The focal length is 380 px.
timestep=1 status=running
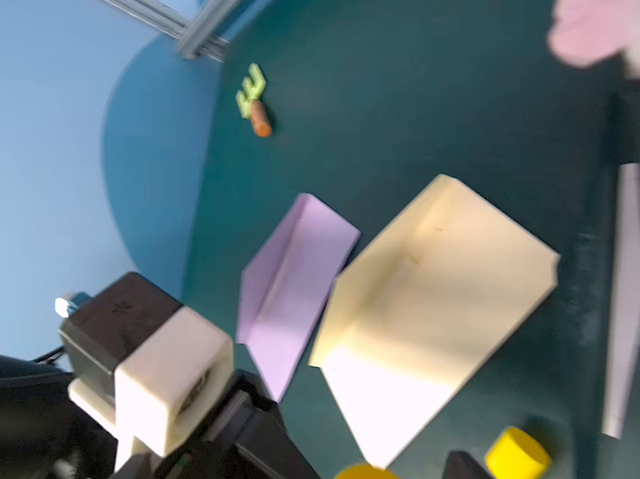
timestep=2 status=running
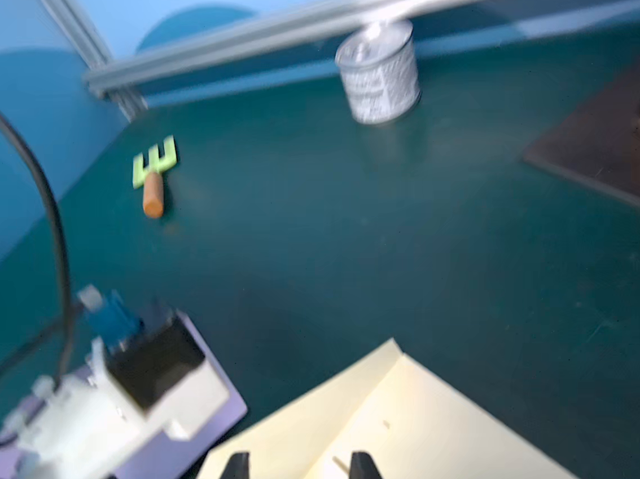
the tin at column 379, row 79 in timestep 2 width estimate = 8 centimeters.
